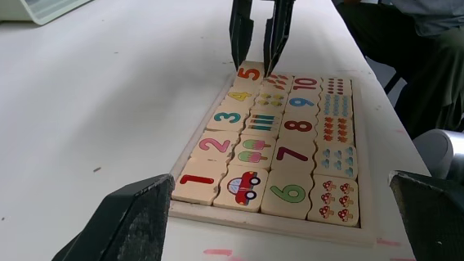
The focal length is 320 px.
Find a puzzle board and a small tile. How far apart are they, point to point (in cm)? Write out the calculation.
Puzzle board: at (274, 158), depth ≈ 22.1 cm
Small tile: at (200, 177), depth ≈ 20.7 cm
Offset in the image plane ≈ 5.0 cm
Depth offset = 22.1 - 20.7 = 1.4 cm
Total distance = √(offset in the image plane² + depth offset²) = √(5.0² + 1.4²) = 5.2 cm
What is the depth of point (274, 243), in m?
0.17
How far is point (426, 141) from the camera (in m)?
0.42
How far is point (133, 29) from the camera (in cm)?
46.4
